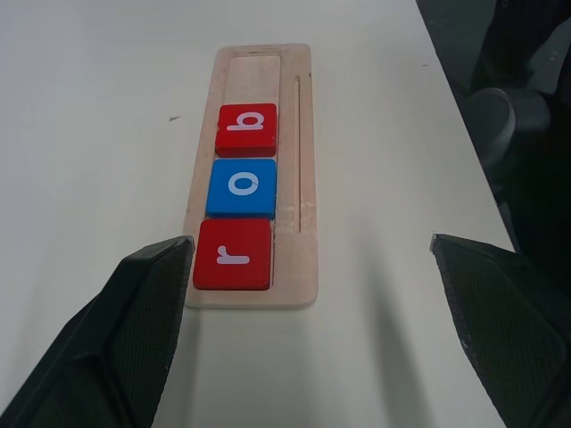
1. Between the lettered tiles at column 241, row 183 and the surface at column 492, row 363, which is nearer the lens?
the surface at column 492, row 363
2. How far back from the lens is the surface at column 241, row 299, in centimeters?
approximately 12.8 centimeters
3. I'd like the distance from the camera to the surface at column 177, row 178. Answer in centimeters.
approximately 16.7 centimeters
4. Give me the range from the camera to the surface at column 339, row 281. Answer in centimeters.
approximately 13.7 centimeters
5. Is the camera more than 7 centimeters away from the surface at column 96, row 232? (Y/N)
Y
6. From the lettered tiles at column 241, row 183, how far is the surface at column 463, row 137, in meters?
approximately 0.115 meters
